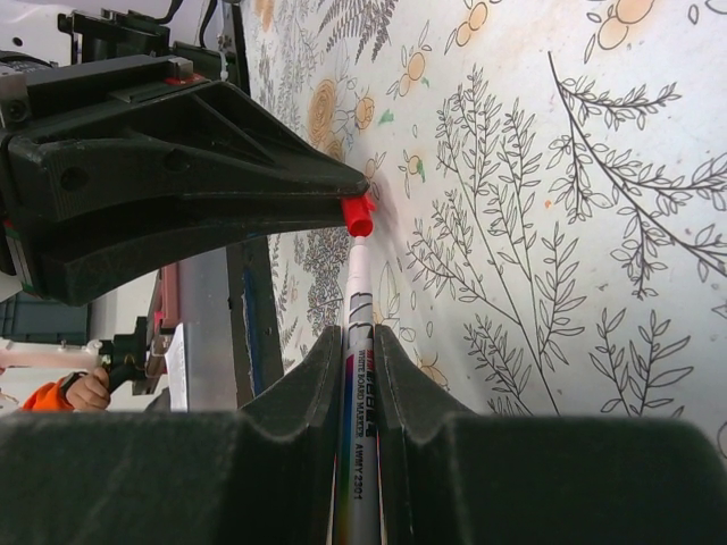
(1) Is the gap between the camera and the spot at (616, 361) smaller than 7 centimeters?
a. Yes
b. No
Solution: b. No
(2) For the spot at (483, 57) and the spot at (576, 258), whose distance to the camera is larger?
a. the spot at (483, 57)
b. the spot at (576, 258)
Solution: a. the spot at (483, 57)
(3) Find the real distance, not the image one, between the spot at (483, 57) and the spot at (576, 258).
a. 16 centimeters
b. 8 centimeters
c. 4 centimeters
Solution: b. 8 centimeters
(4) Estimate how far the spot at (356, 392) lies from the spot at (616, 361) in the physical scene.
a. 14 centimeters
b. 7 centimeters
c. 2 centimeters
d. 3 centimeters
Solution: b. 7 centimeters
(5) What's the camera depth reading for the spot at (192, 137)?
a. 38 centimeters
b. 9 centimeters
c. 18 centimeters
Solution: c. 18 centimeters
